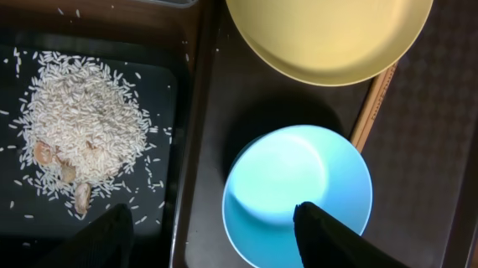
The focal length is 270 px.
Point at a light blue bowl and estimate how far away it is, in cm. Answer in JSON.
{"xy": [302, 165], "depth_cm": 25.0}
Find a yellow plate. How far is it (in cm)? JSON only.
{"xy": [329, 23], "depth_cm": 24.1}
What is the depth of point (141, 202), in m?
0.237
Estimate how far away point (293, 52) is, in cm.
24.0
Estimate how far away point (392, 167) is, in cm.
26.4
